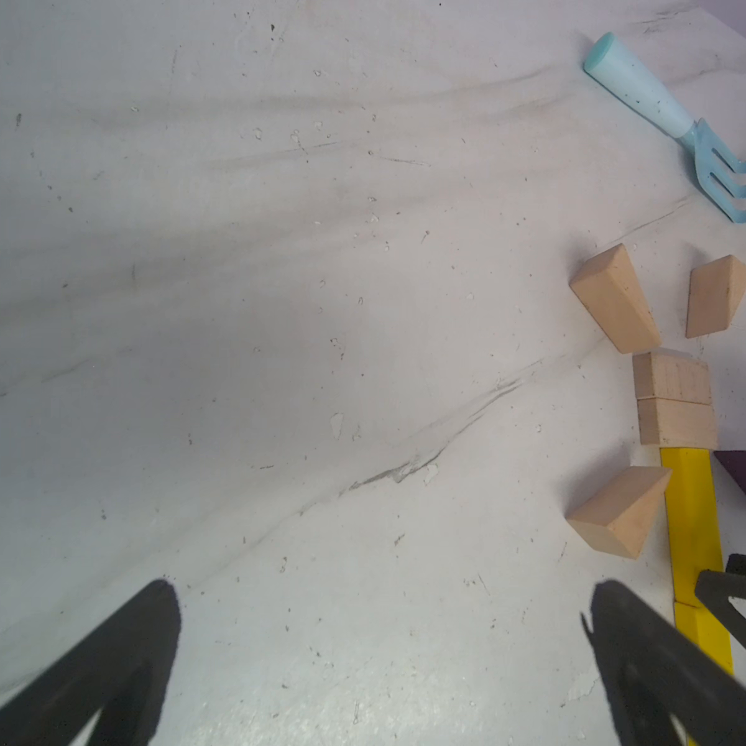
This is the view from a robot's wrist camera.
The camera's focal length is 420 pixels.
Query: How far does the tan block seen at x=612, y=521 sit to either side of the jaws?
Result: right by 12.1 centimetres
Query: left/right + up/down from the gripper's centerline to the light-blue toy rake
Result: right by 16.8 centimetres and up by 13.5 centimetres
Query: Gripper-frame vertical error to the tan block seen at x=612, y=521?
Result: down by 8.4 centimetres
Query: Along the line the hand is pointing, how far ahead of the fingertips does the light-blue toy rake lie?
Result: 31.4 centimetres
